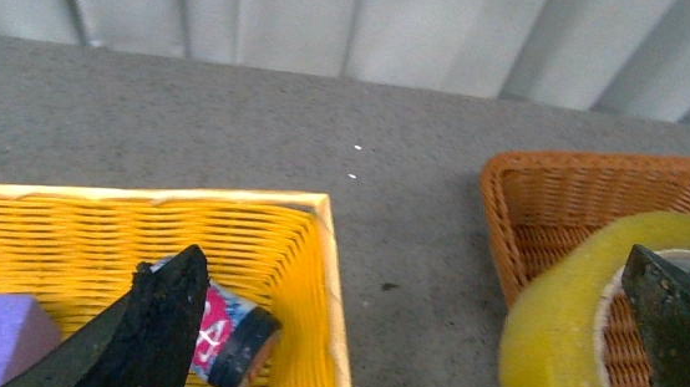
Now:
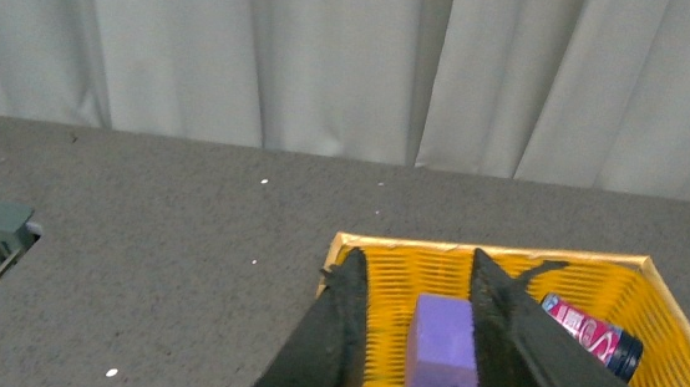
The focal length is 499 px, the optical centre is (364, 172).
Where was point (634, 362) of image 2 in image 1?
[245, 364]
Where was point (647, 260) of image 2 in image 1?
[324, 200]
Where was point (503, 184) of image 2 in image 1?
[216, 73]
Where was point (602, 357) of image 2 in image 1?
[203, 358]
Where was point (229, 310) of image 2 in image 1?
out of view
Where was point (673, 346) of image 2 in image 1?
[315, 329]
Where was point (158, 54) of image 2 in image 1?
out of view
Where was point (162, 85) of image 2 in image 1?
out of view
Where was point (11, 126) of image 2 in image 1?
out of view
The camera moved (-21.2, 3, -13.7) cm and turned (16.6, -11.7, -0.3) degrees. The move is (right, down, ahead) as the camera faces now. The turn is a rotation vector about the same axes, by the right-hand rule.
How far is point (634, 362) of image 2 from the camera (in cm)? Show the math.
In image 1: (245, 364)
Lens distortion: small
With the camera's turn undone = (245, 364) rotated by (-16.6, 11.7, 0.3) degrees = (337, 547)
Shift in x = 337 - 634 = -297 px
Pixels from centre = 337 - 364 = -27 px
Depth = (focal length * move right - pixels from centre * move ahead) / shift = (499 * (-21.2) - (-27) * (-13.7)) / (-297) = (-10578.8 - 369.9) / (-297) = -10948.7 / (-297) = 36.9 cm
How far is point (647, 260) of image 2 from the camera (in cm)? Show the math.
In image 1: (324, 200)
Lens distortion: small
With the camera's turn undone = (324, 200) rotated by (-16.6, 11.7, 0.3) degrees = (427, 353)
Shift in x = 427 - 647 = -220 px
Pixels from centre = 427 - 364 = 63 px
Depth = (focal length * move right - pixels from centre * move ahead) / shift = (499 * (-21.2) - 63 * (-13.7)) / (-220) = (-10578.8 - (-863.1)) / (-220) = -9715.7 / (-220) = 44.2 cm
